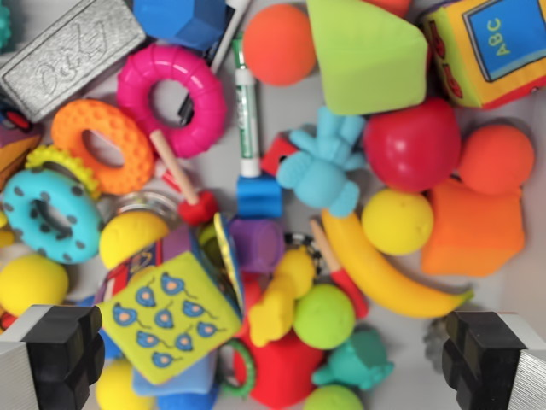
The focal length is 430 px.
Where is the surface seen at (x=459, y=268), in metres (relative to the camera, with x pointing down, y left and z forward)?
(0.059, -0.170, 0.412)

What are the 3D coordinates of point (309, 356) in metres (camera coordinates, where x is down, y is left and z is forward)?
(0.151, -0.029, 0.436)

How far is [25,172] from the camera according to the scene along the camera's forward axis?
373 millimetres

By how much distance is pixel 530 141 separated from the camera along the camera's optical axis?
0.375 meters

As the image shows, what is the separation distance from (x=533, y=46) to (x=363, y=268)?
22.3cm

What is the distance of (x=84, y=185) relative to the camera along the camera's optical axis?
0.385 m

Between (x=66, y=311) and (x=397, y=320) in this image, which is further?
(x=397, y=320)

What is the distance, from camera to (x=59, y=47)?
35.5 cm

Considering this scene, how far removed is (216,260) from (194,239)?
0.042 m

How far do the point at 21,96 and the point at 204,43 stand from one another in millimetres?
161

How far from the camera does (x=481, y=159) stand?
37.1cm

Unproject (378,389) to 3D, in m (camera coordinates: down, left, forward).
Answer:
(0.206, -0.110, 0.488)

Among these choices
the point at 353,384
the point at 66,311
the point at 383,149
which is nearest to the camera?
the point at 66,311

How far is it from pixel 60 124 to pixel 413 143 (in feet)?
0.946

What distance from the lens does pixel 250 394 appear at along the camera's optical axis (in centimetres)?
45.0

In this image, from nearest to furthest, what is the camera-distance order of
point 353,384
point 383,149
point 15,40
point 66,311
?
point 66,311 < point 383,149 < point 15,40 < point 353,384

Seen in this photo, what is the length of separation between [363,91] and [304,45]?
5.9cm

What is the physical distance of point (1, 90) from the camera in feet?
1.246

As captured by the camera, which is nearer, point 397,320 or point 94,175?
point 94,175

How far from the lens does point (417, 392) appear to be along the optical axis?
492mm

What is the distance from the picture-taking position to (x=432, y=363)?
1.571 feet

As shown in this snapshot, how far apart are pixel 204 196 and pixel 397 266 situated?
0.683 ft
